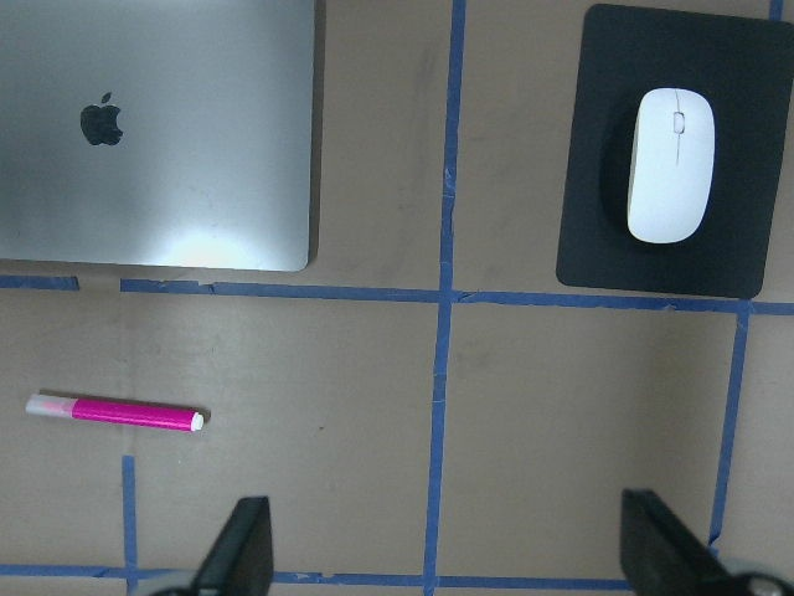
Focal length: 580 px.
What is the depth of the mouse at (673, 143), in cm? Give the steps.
Actual size ≈ 11.0 cm
Opposite edges: (664, 243), (679, 90)
Apparent size = √((679 - 664)² + (243 - 90)²) = 154 px
Depth = focal length × actual size / apparent size = 580 × 11.0 / 154 = 41.4 cm
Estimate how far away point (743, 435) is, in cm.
47.0
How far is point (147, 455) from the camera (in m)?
0.462
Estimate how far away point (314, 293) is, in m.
0.446
